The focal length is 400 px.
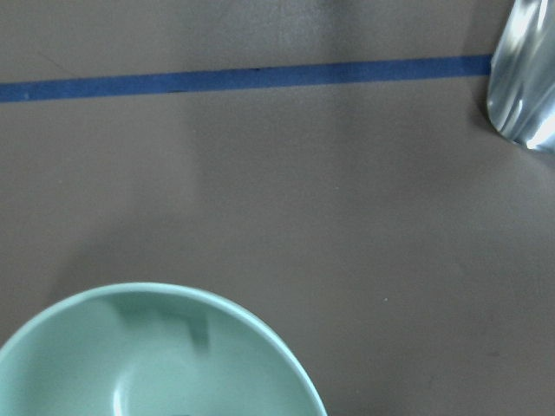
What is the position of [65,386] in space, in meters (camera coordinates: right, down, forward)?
(-0.094, 0.079, 0.176)

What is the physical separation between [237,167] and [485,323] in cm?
14.1

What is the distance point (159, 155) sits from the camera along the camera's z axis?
0.20m

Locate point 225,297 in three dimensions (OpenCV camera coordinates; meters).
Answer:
(-0.026, 0.045, 0.197)

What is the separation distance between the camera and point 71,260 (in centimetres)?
20.2

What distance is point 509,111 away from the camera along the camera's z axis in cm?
18.3

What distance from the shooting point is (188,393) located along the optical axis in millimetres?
190

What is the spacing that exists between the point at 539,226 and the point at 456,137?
0.189 ft

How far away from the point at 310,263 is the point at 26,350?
4.96 inches

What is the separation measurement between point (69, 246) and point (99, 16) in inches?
4.61

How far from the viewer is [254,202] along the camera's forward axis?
19.7 centimetres

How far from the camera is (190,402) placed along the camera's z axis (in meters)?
0.19

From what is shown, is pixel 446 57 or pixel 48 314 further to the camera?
pixel 446 57

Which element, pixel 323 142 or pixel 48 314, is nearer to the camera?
pixel 48 314

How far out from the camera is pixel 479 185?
19.2cm

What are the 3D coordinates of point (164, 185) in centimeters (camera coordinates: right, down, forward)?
(-5.7, -1.0, 20.0)

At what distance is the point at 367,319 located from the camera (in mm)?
194

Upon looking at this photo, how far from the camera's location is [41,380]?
0.554 ft

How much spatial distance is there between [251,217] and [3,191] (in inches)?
5.04

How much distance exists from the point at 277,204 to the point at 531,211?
121 millimetres
